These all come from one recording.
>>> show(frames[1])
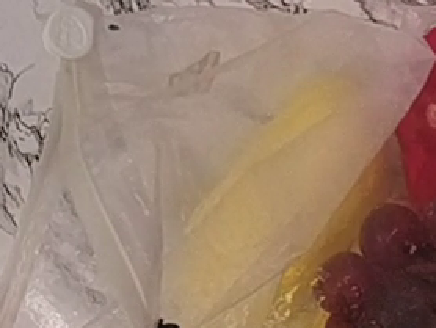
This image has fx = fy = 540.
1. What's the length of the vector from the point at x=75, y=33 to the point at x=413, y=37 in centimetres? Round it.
20
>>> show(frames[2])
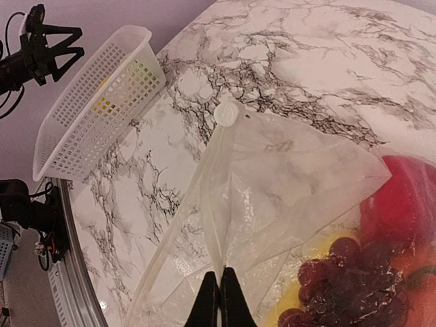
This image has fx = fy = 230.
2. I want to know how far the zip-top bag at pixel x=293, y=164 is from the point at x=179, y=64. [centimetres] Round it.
32
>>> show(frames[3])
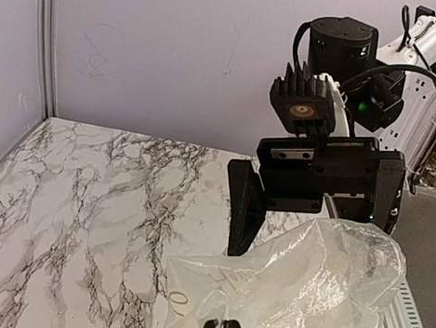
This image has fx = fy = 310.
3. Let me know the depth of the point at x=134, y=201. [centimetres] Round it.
55
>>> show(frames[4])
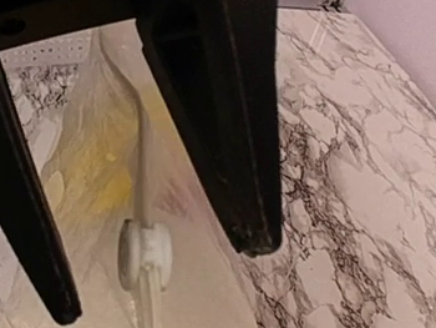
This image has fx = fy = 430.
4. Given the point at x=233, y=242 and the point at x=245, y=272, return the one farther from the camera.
point at x=245, y=272
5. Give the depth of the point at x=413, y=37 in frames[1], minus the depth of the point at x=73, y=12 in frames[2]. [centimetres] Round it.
-16
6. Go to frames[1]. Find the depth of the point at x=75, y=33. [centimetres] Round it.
33
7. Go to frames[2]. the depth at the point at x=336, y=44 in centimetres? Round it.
28
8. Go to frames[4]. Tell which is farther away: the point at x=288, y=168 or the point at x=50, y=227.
point at x=288, y=168
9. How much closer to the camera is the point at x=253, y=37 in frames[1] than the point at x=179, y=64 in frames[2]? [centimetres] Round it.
16
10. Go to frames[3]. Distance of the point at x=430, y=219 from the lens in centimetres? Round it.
68
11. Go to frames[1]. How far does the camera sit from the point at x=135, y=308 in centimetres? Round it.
26
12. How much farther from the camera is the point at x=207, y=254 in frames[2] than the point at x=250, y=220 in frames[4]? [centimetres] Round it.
16
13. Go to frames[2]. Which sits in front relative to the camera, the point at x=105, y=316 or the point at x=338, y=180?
point at x=338, y=180
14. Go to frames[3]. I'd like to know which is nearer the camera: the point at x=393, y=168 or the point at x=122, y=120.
point at x=393, y=168
